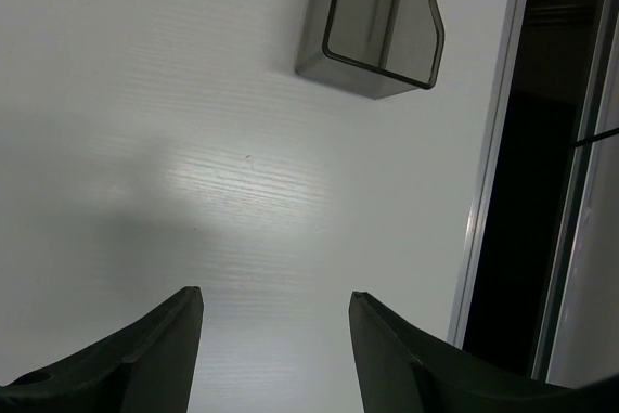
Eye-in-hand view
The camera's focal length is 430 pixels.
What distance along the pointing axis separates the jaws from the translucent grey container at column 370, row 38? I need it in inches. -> 9.6
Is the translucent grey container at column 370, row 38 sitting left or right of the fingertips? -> right
